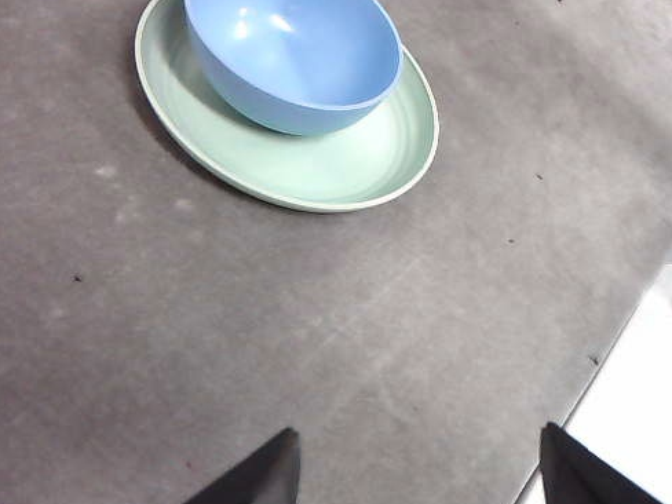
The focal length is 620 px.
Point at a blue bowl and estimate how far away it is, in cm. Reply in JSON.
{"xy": [294, 42], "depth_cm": 45.2}
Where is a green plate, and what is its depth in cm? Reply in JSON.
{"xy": [361, 165], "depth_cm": 43.2}
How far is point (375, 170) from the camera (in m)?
0.43
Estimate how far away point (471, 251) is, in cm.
44.6
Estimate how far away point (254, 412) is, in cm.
32.6
